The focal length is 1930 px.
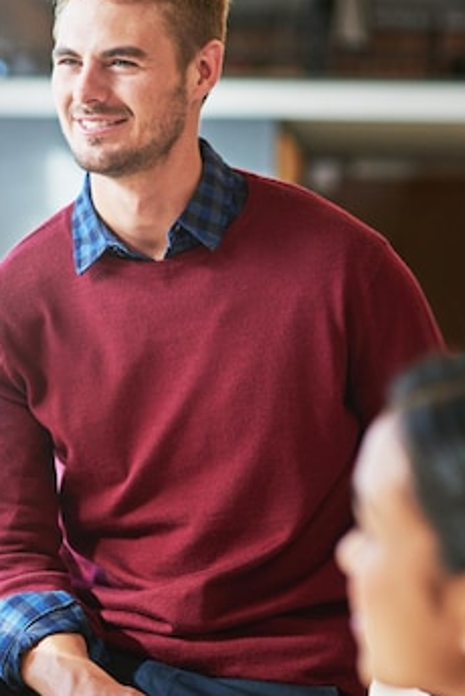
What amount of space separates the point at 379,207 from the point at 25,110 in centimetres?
702

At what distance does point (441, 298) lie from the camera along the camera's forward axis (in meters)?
17.2

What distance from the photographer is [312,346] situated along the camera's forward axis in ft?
7.24

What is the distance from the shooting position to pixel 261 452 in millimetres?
2181

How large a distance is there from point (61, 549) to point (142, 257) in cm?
37

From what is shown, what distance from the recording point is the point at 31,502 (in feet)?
7.46

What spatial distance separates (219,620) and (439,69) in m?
11.0

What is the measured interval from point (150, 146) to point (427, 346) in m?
0.40

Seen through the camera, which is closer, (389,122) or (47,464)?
(47,464)

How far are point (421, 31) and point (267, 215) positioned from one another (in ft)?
35.3

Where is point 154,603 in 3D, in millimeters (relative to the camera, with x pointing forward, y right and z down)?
(2179, -88, 288)

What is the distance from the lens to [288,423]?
7.18ft

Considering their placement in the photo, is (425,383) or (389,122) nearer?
(425,383)

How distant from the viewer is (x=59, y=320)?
2290mm

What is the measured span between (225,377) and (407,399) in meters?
1.13

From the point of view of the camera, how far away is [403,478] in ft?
3.51

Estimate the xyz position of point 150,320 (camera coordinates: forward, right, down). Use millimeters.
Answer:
(2244, -95, -32)

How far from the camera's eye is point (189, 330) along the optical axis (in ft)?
7.31

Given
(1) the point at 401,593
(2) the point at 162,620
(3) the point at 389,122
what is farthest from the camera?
(3) the point at 389,122

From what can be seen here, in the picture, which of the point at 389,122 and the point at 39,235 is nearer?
the point at 39,235

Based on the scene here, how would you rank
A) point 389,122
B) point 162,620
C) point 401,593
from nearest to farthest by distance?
1. point 401,593
2. point 162,620
3. point 389,122

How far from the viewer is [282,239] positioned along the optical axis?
7.43ft

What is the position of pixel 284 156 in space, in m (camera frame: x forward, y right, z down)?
(11.03, 0.30, -1.09)
